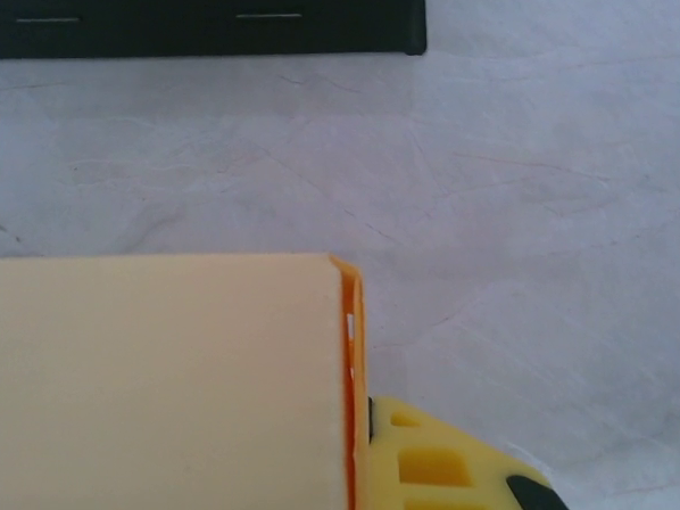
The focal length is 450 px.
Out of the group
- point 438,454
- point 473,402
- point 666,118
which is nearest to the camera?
point 438,454

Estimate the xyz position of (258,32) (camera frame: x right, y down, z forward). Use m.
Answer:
(-0.030, -0.082, 0.165)

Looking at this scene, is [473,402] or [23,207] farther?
[23,207]

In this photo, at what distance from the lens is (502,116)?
16.7cm

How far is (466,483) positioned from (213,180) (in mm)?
136

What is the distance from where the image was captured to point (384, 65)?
0.17m

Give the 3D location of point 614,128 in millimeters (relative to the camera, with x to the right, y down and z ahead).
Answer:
(102, -47, 164)

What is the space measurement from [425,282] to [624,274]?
0.221ft

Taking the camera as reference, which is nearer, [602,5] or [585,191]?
[585,191]

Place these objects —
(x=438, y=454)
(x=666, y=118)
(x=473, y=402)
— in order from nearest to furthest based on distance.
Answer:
(x=438, y=454), (x=473, y=402), (x=666, y=118)

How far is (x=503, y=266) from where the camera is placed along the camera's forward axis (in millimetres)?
152

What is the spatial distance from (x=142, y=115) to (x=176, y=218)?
46 millimetres

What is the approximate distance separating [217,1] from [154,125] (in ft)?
0.17

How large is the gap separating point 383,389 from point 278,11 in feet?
0.44

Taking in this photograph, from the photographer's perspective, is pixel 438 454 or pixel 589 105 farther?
pixel 589 105

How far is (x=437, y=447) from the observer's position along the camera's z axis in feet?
0.23

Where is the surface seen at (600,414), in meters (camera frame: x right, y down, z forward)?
(0.082, 0.050, 0.138)

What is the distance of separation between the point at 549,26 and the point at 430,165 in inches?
3.09

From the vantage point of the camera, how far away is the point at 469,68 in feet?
0.57

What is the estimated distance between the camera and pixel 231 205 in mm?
162

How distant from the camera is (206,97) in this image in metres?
0.17

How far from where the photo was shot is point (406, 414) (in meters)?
0.08

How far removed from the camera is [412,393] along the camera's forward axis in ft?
0.47
